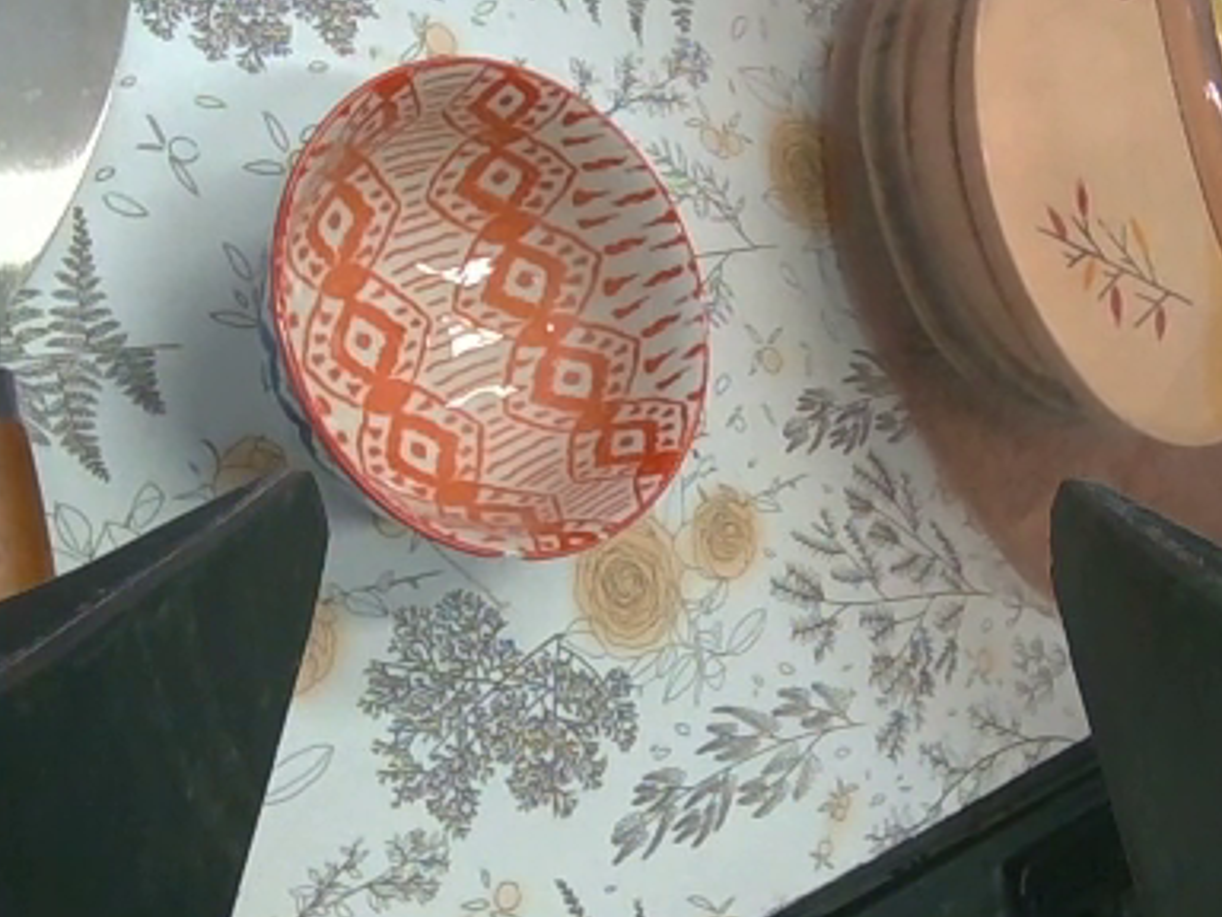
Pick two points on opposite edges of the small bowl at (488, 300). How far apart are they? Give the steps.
Real size ≈ 11.5 cm
Edges: (490, 62), (490, 555)
Size in the image = 555 − 62 = 493 px
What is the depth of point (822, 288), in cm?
44.6
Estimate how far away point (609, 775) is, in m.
0.34
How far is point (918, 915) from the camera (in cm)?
41.8
